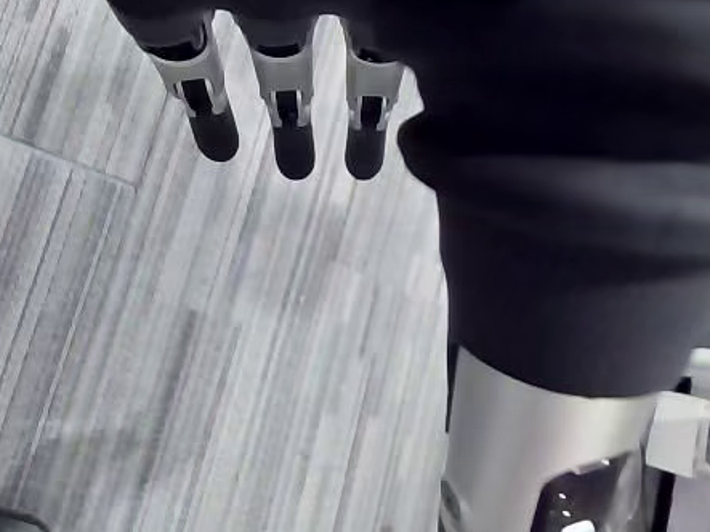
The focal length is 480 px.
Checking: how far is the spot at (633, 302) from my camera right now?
0.071 meters
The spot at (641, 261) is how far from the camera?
0.065 meters
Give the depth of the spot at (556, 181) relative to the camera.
0.062 meters
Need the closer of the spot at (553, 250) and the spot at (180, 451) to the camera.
The spot at (553, 250)
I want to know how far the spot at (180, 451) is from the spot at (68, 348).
0.199 meters
